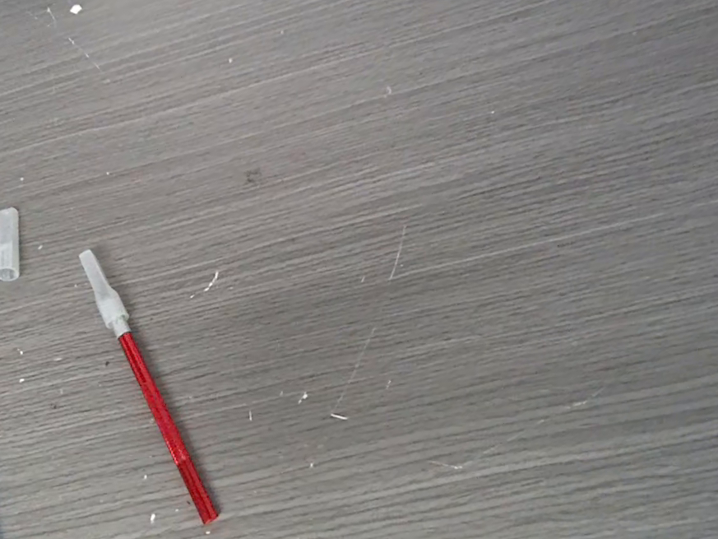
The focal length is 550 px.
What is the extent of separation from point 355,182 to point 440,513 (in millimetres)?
157

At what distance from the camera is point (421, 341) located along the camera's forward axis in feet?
0.90

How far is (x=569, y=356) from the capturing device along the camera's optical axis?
276 mm

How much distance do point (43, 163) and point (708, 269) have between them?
0.34 meters

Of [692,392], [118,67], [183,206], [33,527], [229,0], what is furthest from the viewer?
[229,0]

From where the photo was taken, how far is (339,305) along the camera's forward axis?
27.8 centimetres

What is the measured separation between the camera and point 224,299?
0.28 m

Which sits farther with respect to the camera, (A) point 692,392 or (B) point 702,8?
(B) point 702,8

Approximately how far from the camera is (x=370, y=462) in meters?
0.25

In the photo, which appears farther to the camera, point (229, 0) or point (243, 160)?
point (229, 0)

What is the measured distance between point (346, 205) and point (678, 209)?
0.492ft

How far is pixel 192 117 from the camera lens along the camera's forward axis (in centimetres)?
32.1

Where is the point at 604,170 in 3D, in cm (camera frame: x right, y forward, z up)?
(11.2, 31.7, 4.2)

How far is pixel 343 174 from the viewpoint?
0.31 metres

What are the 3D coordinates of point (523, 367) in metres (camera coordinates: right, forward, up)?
(0.068, 0.272, -0.042)

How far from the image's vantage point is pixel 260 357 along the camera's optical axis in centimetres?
26.4

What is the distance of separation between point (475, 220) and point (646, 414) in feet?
0.35

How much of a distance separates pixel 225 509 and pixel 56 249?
164 millimetres

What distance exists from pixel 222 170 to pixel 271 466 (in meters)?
0.15

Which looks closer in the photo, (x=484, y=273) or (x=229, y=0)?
(x=484, y=273)

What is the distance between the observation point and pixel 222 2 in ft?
1.18

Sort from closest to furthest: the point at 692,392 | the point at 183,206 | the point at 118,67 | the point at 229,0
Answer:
the point at 692,392, the point at 183,206, the point at 118,67, the point at 229,0

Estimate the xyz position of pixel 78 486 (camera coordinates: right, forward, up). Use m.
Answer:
(-0.132, 0.232, -0.096)
